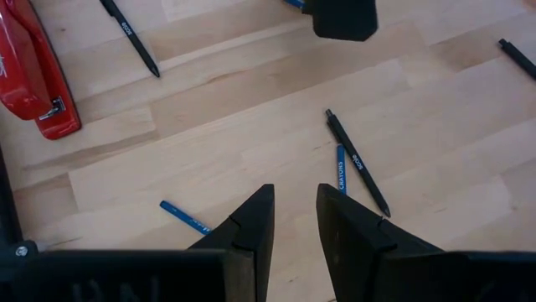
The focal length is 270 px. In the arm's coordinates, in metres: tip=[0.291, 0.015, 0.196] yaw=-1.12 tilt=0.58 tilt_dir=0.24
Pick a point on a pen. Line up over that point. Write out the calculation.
Pen: pixel (336, 127)
Spot straight below the gripper: (256, 209)
Offset right in the image ~ 0.095 m
Offset up in the image ~ 0.097 m
Image right, in the arm's axes = (cos(yaw), sin(yaw)) = (cos(-1.12), sin(-1.12)) = (0.436, -0.900)
Image up, in the arm's axes = (-sin(yaw), cos(yaw)) = (0.900, 0.436)
Move = offset right * image right + offset up * image up = 0.095 * (0.436, -0.900) + 0.097 * (0.900, 0.436) = (0.129, -0.043) m
Goal = tip + move = (0.291, 0.015) + (0.129, -0.043) = (0.420, -0.028) m
Length of the move = sqrt(0.129**2 + (-0.043)**2) = 0.136 m
Lined up before the move (within 0.02 m)? 0.136 >= 0.02, so no
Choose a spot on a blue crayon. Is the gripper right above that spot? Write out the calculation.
Blue crayon: pixel (166, 205)
Spot straight below the gripper: (256, 209)
Offset right in the image ~ -0.099 m
Offset up in the image ~ 0.004 m
Image right, in the arm's axes = (cos(yaw), sin(yaw)) = (cos(-1.12), sin(-1.12)) = (0.436, -0.900)
Image up, in the arm's axes = (-sin(yaw), cos(yaw)) = (0.900, 0.436)
Move = offset right * image right + offset up * image up = -0.099 * (0.436, -0.900) + 0.004 * (0.900, 0.436) = (-0.040, 0.091) m
Goal = tip + move = (0.291, 0.015) + (-0.040, 0.091) = (0.251, 0.106) m
Length of the move = sqrt((-0.040)**2 + 0.091**2) = 0.099 m
Lined up (within 0.02 m)? 0.099 >= 0.02, so no
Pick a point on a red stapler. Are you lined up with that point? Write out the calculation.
Red stapler: pixel (36, 97)
Spot straight below the gripper: (256, 209)
Offset right in the image ~ -0.221 m
Offset up in the image ~ 0.106 m
Image right, in the arm's axes = (cos(yaw), sin(yaw)) = (cos(-1.12), sin(-1.12)) = (0.436, -0.900)
Image up, in the arm's axes = (-sin(yaw), cos(yaw)) = (0.900, 0.436)
Move = offset right * image right + offset up * image up = -0.221 * (0.436, -0.900) + 0.106 * (0.900, 0.436) = (-0.001, 0.245) m
Goal = tip + move = (0.291, 0.015) + (-0.001, 0.245) = (0.290, 0.260) m
Length of the move = sqrt((-0.001)**2 + 0.245**2) = 0.245 m
Lined up (within 0.02 m)? 0.245 >= 0.02, so no
